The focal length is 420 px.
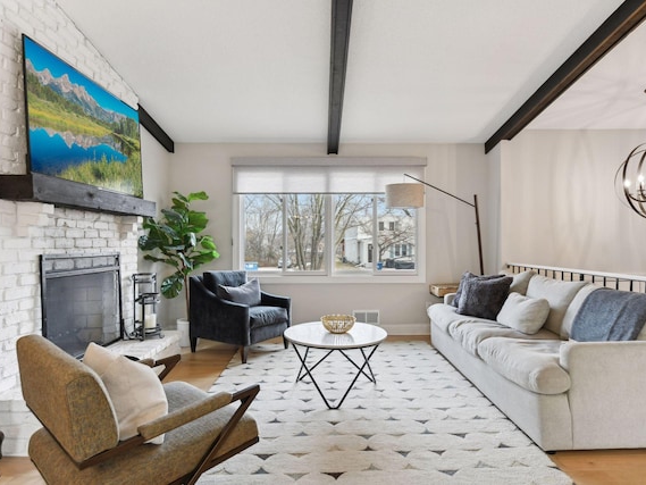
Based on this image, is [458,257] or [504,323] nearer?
[504,323]

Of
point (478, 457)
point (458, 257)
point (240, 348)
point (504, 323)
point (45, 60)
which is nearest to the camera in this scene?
point (478, 457)

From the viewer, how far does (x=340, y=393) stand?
10.3 feet

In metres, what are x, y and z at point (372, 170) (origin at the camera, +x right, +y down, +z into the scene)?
(0.61, -0.88, 5.12)

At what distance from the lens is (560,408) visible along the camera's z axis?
225 centimetres

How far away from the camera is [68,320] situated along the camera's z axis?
10.2ft

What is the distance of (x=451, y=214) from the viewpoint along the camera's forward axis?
5.18m

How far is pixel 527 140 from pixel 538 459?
148 inches

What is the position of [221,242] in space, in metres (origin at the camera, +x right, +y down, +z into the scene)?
(-1.24, 0.00, 5.19)

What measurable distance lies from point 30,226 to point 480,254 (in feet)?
14.2

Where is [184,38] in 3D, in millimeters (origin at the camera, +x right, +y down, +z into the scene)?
(-1083, -1600, 3300)

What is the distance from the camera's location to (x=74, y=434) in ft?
4.34

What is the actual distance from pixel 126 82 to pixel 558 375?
4.17 meters

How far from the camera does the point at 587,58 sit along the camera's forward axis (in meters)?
3.25

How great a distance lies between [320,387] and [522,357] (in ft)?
4.93

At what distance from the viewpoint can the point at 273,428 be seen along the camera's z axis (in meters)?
2.58

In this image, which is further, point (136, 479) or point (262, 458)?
point (262, 458)

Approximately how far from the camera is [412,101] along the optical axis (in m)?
4.21

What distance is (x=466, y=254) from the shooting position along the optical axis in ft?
17.0

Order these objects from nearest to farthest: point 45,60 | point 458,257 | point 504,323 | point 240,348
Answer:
point 45,60
point 504,323
point 240,348
point 458,257

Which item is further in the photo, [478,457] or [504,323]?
[504,323]

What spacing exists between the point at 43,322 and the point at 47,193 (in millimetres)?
847

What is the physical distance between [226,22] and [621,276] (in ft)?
11.1
